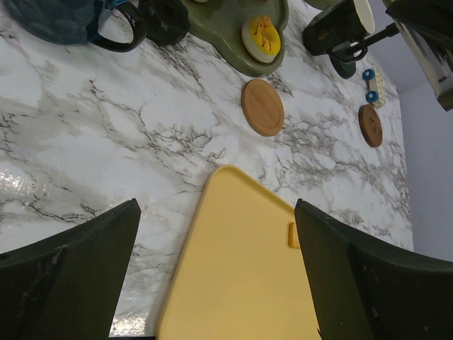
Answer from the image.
Suppose the fingertips of the gripper sit at the origin. Along the camera axes, x forward, y left, z up, where is the yellow-iced toy doughnut, in centimeters?
(25.7, -5.3, 22.2)
